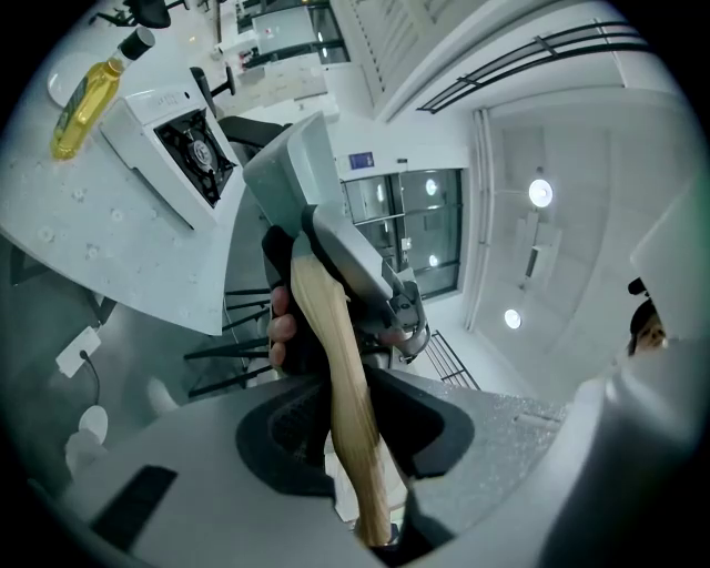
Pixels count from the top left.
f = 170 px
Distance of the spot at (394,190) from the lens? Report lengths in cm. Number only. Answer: 333.0
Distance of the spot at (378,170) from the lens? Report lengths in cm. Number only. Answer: 292.9
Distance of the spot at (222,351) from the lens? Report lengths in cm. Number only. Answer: 80.5
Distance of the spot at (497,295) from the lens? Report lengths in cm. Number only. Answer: 398.3
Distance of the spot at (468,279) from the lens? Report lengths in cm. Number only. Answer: 455.4
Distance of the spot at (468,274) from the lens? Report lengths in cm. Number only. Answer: 447.0
